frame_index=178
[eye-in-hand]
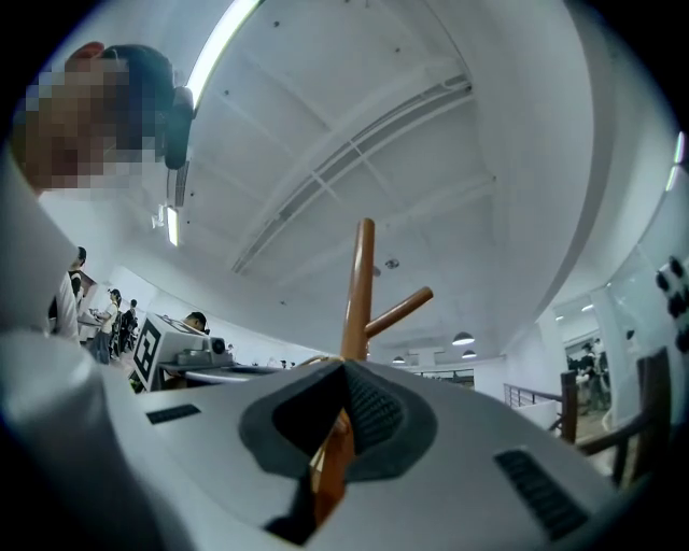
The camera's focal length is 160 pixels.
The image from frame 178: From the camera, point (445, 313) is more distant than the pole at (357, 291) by 421 cm.
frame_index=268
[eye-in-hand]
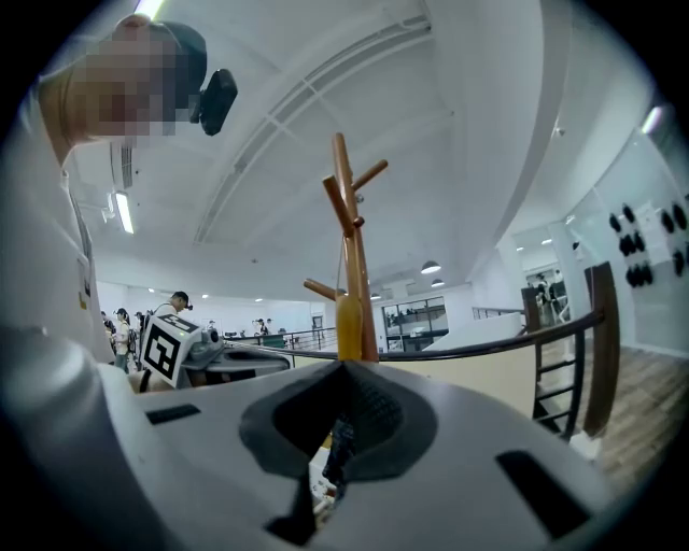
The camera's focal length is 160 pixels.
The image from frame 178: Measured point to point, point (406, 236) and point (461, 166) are 136 cm apart.
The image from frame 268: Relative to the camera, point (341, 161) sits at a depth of 31 cm.
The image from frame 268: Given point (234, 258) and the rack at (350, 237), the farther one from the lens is point (234, 258).
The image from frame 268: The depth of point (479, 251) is 299 cm.
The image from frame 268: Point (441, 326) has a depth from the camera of 629 cm.
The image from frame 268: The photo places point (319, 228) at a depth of 395 cm.
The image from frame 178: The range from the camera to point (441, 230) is 243 cm.
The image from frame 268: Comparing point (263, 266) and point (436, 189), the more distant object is point (263, 266).
